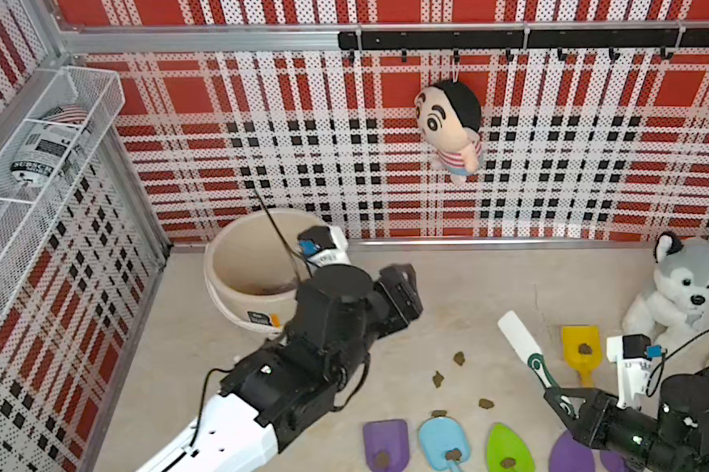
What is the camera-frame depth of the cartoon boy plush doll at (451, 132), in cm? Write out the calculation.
Real span: about 17.0 cm
Edge pixels: (445, 82), (457, 183)
Span in pixels = sqrt((457 - 445)^2 + (183 - 82)^2) = 102 px
Focal length: about 590 px
Distance from the camera = focal length * real span / span in pixels = 590 * 17.0 / 102 = 98.3 cm
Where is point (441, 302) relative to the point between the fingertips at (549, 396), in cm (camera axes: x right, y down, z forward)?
-13.0, -12.6, 35.9
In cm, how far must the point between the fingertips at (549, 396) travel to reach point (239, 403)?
43.2
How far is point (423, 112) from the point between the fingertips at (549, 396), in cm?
48.9
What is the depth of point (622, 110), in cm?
105.0
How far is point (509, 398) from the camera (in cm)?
100.3
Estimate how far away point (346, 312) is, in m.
0.542
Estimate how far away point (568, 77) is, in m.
1.000
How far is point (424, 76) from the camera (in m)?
0.996
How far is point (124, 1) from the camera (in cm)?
88.6
